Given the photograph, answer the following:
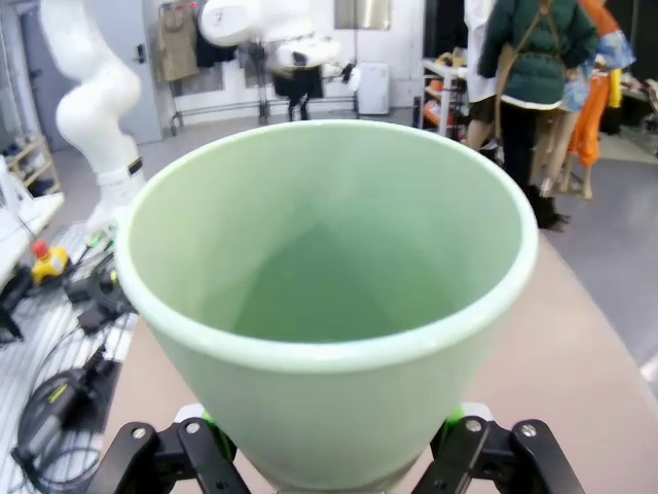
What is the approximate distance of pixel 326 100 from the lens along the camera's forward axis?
3.787 m

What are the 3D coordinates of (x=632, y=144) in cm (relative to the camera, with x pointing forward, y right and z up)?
(349.0, 385.7, 148.7)

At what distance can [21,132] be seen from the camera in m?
2.264

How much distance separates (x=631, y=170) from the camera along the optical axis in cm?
283.2

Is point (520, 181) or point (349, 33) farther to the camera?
point (349, 33)

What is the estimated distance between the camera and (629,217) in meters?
2.143

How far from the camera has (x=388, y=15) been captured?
3268mm

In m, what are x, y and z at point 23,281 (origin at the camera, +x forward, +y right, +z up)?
(0.637, -0.694, -0.046)

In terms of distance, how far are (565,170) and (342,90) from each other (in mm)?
2413

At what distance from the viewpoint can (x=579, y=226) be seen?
80.85 inches

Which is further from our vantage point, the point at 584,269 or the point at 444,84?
the point at 444,84

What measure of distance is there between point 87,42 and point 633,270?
260.5cm

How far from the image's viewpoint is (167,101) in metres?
3.479

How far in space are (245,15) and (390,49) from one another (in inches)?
143.68

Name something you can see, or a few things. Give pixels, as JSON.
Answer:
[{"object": "cup", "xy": [329, 310]}]

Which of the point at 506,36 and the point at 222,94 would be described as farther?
the point at 222,94

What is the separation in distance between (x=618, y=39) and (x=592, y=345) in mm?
1898

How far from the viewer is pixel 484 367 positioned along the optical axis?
364mm
